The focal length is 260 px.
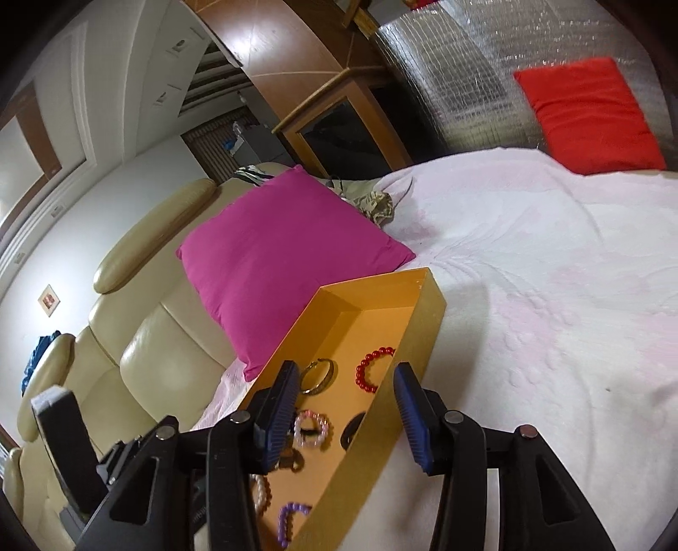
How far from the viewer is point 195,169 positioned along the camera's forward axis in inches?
134.80

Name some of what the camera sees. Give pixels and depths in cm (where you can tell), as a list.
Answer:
- bangle [318, 377]
- red cushion [589, 115]
- white-pink blanket [551, 297]: 22.7 cm

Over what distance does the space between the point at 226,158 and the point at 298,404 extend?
4758 millimetres

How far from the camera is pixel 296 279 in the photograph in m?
0.440

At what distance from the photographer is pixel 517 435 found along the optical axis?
67mm

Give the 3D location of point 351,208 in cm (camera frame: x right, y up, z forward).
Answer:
(1.6, 19.1, 52.5)

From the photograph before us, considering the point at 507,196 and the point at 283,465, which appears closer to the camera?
the point at 283,465

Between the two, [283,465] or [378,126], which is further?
[378,126]

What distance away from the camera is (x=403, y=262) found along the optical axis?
1.579 feet

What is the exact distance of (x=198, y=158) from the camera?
11.278 ft

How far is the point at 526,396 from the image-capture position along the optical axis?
17.9 cm

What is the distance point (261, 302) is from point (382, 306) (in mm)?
201

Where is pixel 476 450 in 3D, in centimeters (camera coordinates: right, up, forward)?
(4.1, -4.6, 6.3)

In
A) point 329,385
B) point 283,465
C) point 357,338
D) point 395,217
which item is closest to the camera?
point 283,465

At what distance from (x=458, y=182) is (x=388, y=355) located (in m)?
0.401

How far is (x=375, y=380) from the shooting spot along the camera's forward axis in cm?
29.4

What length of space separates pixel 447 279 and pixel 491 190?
0.234 metres

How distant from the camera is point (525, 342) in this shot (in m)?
0.216
